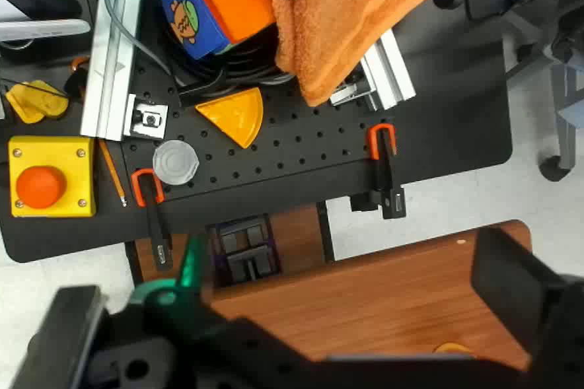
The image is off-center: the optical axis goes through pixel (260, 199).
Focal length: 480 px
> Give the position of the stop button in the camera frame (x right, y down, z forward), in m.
[-0.200, -0.011, 0.443]
